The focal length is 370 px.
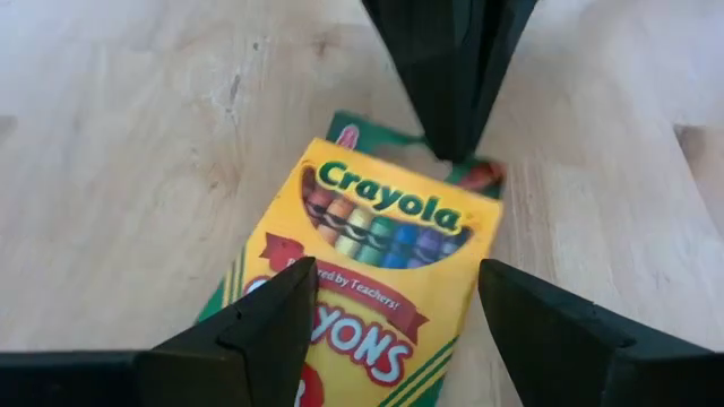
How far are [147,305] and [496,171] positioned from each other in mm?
111

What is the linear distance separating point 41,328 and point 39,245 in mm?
24

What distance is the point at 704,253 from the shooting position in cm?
11.5

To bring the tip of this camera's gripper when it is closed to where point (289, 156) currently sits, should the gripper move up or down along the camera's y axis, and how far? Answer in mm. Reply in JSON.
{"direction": "up", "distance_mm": 36}

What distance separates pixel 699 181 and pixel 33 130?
228 mm

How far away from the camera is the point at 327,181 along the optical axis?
0.371 feet

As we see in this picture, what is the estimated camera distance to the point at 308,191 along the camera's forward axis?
0.111 meters

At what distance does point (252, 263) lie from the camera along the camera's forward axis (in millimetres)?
100

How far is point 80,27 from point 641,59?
226mm

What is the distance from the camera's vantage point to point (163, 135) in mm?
122

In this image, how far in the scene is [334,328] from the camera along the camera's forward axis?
9.4cm

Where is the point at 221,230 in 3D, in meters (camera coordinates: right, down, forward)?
(-0.042, 0.007, 0.106)

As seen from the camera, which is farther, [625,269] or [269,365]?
[625,269]

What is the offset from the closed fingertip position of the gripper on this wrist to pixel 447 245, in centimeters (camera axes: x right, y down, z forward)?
(1.3, -0.8, -0.5)

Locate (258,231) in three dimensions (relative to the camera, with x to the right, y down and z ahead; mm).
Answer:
(-30, 7, 105)

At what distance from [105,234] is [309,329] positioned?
0.219 feet

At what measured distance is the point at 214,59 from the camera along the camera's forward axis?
0.137 meters

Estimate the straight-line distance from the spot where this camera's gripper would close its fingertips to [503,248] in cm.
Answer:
3.2

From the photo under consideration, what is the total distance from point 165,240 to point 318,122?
6.1 centimetres

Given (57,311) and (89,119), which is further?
(89,119)

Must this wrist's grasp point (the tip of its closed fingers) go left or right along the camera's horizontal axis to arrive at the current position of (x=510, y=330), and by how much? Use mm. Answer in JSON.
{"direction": "right", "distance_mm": 25}

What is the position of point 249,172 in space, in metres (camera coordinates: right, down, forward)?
(-0.037, -0.011, 0.117)

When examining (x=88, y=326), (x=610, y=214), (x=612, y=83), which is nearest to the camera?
(x=88, y=326)

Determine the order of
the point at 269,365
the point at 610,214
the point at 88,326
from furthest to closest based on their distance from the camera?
the point at 610,214 → the point at 88,326 → the point at 269,365

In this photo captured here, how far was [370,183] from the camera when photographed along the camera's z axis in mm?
113

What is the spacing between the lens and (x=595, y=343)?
61 millimetres
